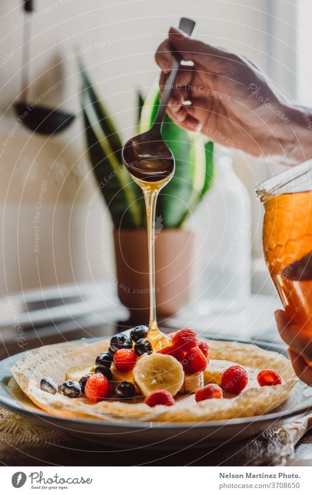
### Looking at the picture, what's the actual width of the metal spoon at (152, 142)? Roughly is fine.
32 millimeters

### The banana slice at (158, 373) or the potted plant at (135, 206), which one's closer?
the banana slice

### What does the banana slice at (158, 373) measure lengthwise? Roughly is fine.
36 millimeters

